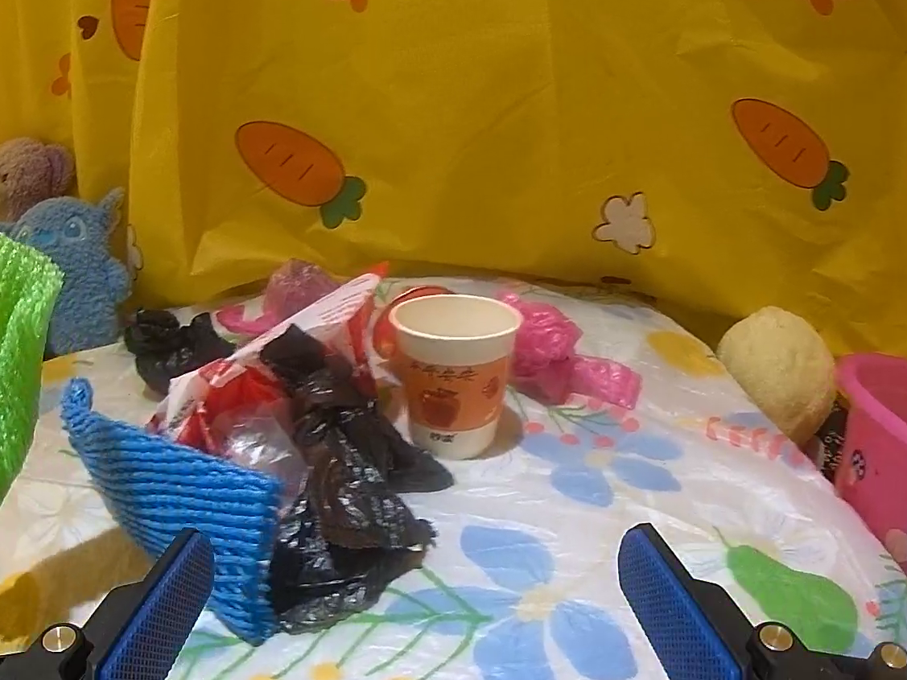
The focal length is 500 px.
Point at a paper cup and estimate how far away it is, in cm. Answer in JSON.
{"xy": [454, 371], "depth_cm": 25.4}
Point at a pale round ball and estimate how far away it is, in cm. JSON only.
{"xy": [780, 371], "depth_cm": 36.7}
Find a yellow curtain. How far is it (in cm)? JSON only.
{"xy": [498, 113], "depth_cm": 38.2}
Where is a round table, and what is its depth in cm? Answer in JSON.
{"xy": [498, 677], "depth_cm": 16.4}
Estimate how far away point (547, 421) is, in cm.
32.1
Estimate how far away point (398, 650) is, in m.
0.176
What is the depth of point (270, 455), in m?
0.221
